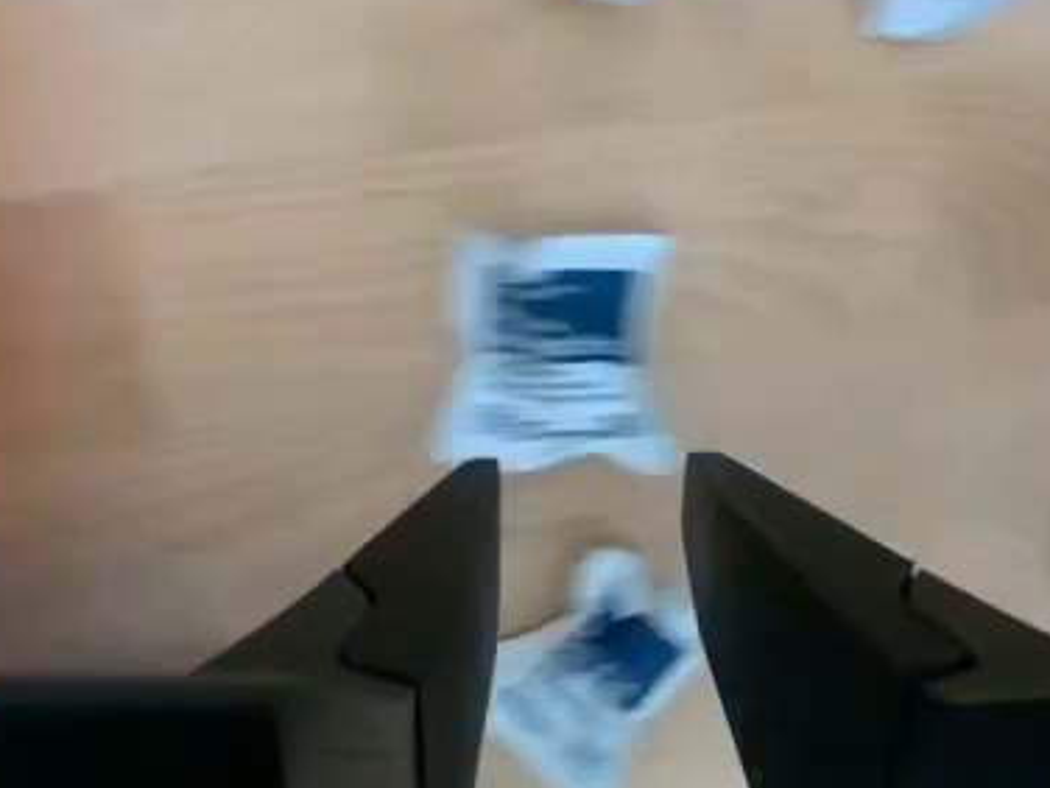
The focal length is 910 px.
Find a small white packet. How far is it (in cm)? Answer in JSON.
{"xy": [548, 297], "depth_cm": 17.7}
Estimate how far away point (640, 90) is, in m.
0.17
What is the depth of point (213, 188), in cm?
16.5
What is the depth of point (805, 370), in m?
0.19
